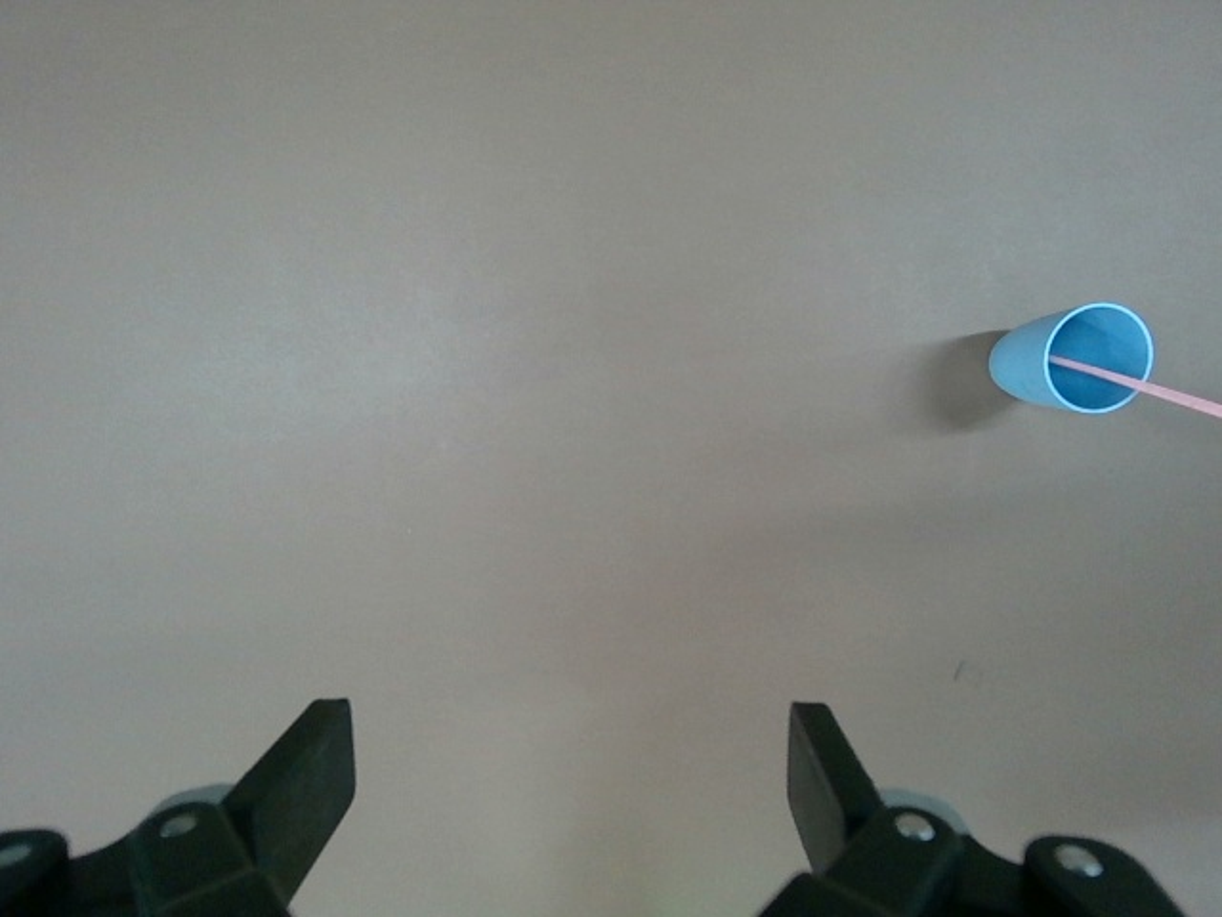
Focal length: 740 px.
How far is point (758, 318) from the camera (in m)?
0.62
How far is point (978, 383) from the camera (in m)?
0.63
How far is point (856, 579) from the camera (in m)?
0.65
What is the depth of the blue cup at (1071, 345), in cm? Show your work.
Actual size ≈ 7.5 cm
Endpoints: (1071, 310), (1071, 409)
Size in the image = 409 − 310 = 99 px
Distance = focal length × actual size ÷ size in the image = 740 × 7.5 ÷ 99 = 56.1 cm
